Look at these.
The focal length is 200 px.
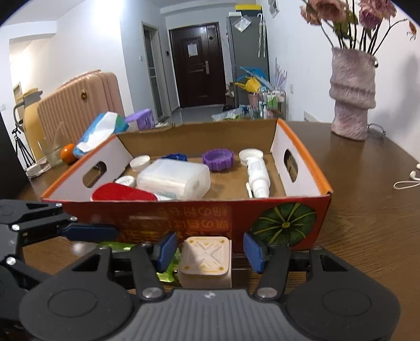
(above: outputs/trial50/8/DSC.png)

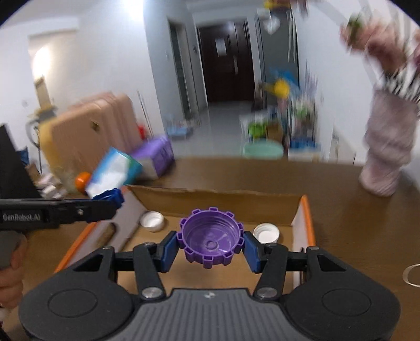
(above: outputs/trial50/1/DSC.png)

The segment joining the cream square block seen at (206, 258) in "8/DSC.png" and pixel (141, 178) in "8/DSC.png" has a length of 15 centimetres.
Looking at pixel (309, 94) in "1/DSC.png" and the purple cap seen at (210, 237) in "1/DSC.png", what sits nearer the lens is the purple cap seen at (210, 237) in "1/DSC.png".
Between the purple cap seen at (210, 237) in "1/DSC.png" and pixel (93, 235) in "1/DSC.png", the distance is 24 centimetres.
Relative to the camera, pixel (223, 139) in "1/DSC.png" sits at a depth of 273 centimetres.
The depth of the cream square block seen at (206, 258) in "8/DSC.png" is 15 centimetres.
